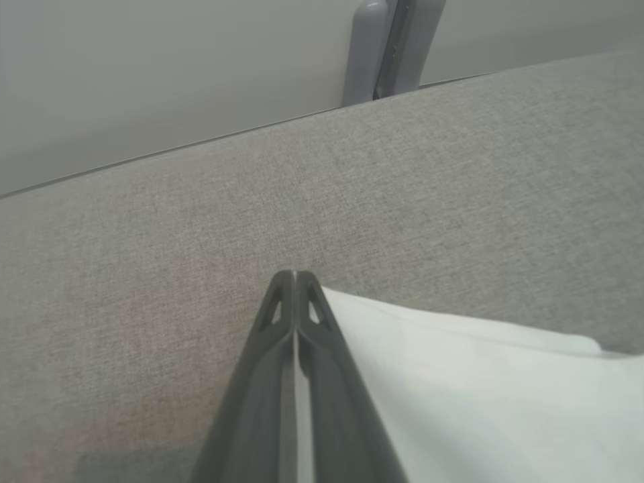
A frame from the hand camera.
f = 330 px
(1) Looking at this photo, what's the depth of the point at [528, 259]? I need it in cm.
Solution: 12.6
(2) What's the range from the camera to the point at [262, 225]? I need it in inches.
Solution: 4.9
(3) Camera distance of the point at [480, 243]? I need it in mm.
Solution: 127
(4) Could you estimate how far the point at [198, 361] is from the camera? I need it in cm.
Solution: 10.3
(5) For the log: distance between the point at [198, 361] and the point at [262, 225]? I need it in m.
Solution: 0.054
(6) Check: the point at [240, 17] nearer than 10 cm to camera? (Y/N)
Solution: N
